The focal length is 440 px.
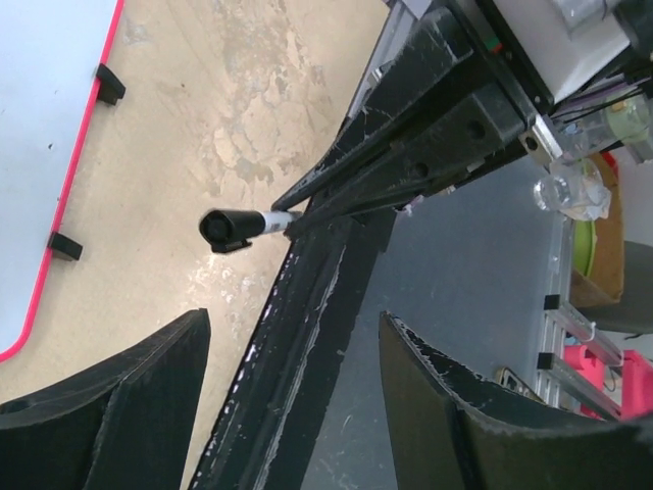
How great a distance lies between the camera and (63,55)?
0.336 meters

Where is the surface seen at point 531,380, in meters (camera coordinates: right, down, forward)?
(0.337, 0.223, 0.726)

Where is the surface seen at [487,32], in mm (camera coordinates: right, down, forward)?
(59, -78, 162)

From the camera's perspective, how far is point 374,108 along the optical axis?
19.1 cm

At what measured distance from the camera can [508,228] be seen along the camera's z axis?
774 millimetres

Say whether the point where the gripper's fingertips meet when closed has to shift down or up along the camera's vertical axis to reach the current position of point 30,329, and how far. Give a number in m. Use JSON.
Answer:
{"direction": "down", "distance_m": 0.035}

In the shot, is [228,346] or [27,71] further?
[228,346]

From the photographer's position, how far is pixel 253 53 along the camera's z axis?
1.680 ft

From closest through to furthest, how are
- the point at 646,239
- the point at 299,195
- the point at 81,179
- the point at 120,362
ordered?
the point at 120,362, the point at 299,195, the point at 81,179, the point at 646,239

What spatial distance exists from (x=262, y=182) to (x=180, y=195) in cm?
9.9

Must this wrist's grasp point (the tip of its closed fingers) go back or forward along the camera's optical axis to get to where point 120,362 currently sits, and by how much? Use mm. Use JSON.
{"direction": "back", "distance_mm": 52}

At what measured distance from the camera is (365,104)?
0.631 feet

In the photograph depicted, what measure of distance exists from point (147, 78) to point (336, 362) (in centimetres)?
35.7

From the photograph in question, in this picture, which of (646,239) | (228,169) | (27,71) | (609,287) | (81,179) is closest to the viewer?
(27,71)

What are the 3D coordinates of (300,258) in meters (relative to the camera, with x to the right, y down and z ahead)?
(-0.030, 0.016, 0.494)

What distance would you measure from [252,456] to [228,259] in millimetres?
193

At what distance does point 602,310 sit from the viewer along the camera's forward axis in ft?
4.118

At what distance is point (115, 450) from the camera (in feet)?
0.248

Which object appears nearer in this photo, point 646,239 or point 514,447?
point 514,447

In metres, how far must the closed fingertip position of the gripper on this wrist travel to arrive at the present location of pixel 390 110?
0.099

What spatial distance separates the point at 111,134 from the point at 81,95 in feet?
0.156

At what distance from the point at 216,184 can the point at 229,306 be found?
126 millimetres

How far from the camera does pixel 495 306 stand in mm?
705

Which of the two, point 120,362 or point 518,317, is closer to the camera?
point 120,362

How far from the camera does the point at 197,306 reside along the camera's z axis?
0.415 metres

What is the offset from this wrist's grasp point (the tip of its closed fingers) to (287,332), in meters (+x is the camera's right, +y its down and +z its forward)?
(-0.030, 0.067, 0.318)

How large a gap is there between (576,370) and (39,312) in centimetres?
83.5
